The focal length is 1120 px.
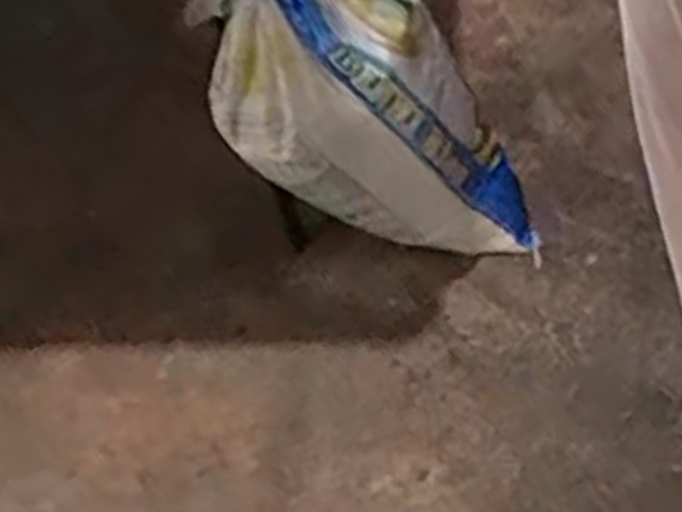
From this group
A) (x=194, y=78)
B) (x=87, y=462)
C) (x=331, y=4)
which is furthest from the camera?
(x=194, y=78)

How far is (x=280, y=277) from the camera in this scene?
1653 millimetres

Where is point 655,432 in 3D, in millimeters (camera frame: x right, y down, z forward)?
(401, 223, 1382)

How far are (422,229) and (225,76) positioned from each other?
36.7 centimetres

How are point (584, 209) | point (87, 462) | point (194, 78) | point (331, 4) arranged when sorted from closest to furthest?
1. point (331, 4)
2. point (87, 462)
3. point (584, 209)
4. point (194, 78)

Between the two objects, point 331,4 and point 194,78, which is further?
point 194,78

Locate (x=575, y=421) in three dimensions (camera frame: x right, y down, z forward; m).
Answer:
(0.302, 0.213, 1.413)

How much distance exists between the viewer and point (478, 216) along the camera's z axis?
5.177ft

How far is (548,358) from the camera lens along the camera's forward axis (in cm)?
146.5

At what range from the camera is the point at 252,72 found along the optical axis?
133.1cm

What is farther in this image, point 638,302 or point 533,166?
point 533,166

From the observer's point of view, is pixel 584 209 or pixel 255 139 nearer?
pixel 255 139

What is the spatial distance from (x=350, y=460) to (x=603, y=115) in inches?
26.62

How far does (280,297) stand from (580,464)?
0.50m

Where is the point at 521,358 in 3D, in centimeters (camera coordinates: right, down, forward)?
(23.8, 13.5, 146.5)

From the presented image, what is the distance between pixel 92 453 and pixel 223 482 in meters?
0.17

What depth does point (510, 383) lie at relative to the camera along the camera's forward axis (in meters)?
1.45

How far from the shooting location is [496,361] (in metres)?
1.47

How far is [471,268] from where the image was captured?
159.0 cm

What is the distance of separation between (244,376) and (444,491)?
1.038ft

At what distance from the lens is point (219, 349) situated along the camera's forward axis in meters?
1.56

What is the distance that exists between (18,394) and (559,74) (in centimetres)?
92.7

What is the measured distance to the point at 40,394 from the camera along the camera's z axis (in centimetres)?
150.6
